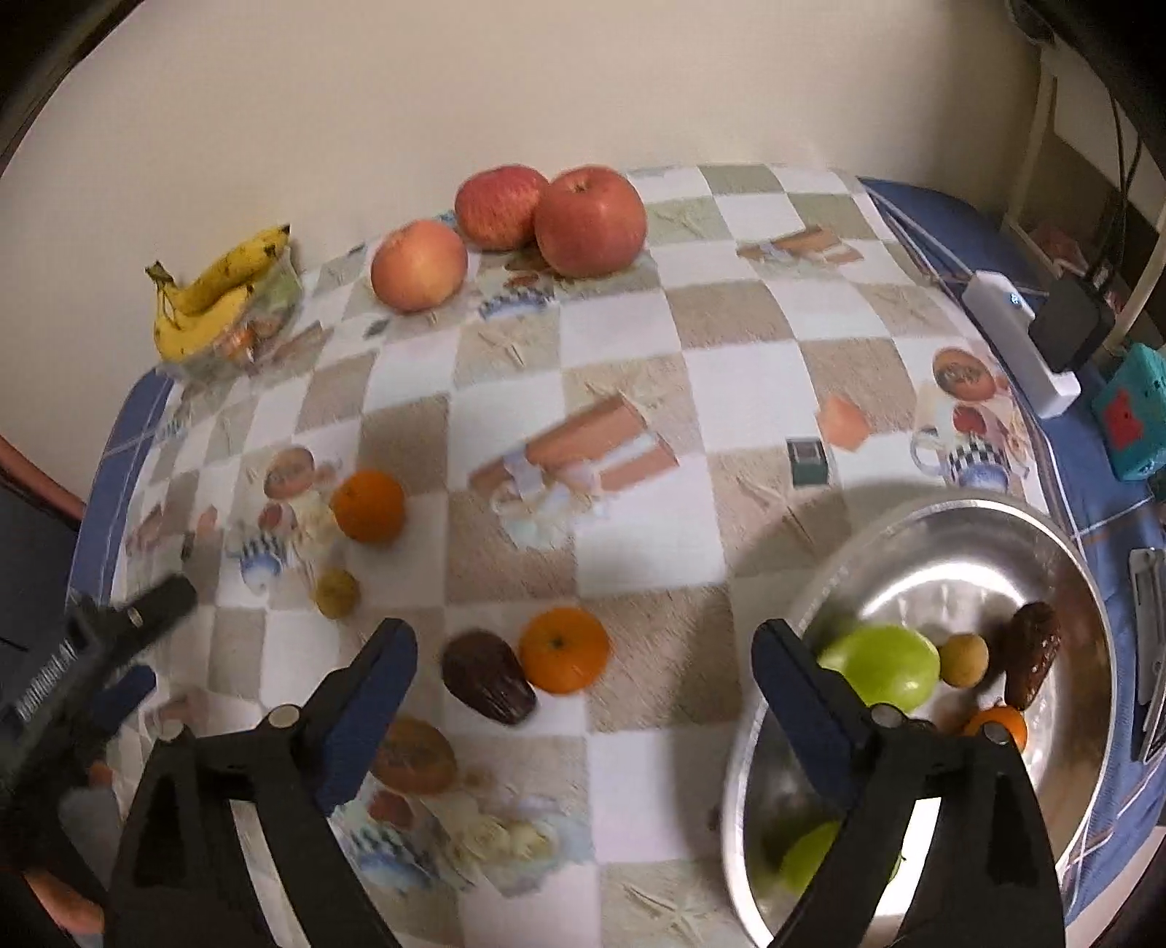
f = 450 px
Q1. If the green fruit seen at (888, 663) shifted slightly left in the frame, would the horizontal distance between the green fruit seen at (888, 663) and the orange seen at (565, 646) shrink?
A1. yes

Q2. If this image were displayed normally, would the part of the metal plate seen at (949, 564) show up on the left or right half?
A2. right

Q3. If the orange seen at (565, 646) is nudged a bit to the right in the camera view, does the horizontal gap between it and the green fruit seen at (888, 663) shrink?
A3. yes

